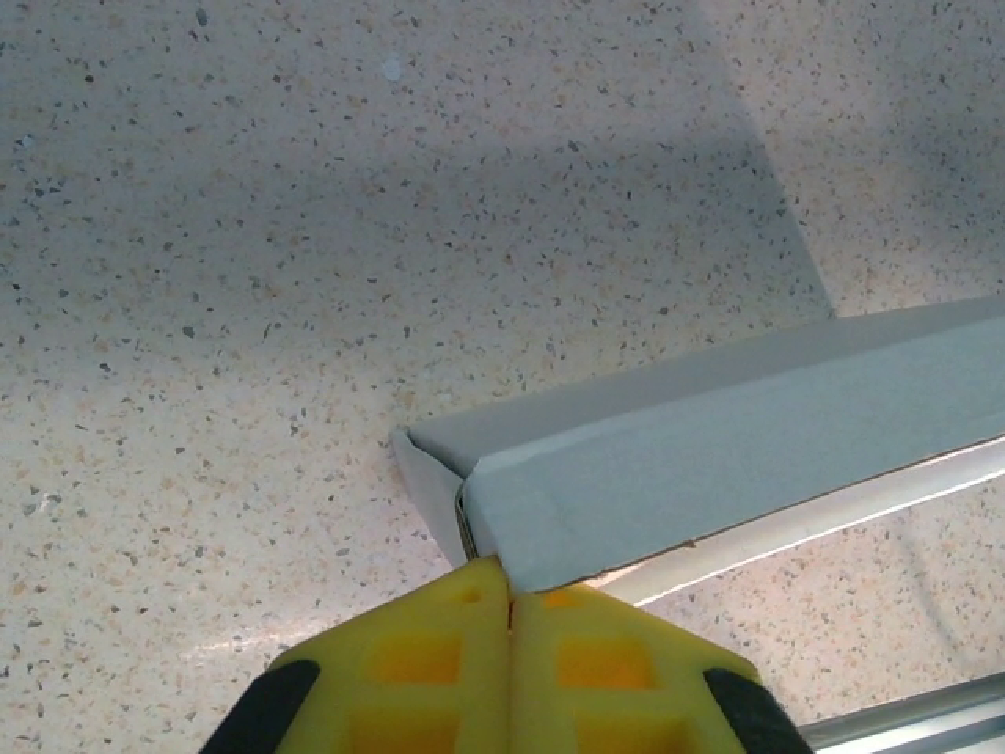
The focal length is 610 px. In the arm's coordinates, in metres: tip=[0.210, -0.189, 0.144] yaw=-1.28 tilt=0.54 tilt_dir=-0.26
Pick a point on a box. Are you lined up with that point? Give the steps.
Box: at (639, 483)
Going straight down, the gripper lands at: (408, 473)
Error right in the image ≈ 0.022 m
Error up in the image ≈ 0.016 m
Image right, in the arm's axes = (cos(yaw), sin(yaw)) = (cos(-1.28), sin(-1.28)) = (0.287, -0.958)
Image up, in the arm's axes = (-sin(yaw), cos(yaw)) = (0.958, 0.287)
Move = error right × image right + error up × image up = 0.022 × (0.287, -0.958) + 0.016 × (0.958, 0.287) = (0.022, -0.016) m
Target = tip + move = (0.210, -0.189) + (0.022, -0.016) = (0.232, -0.205) m
Distance to move = √(0.022² + (-0.016)²) = 0.027 m
Lined up (within 0.02 m)? 0.027 ≥ 0.02, so no
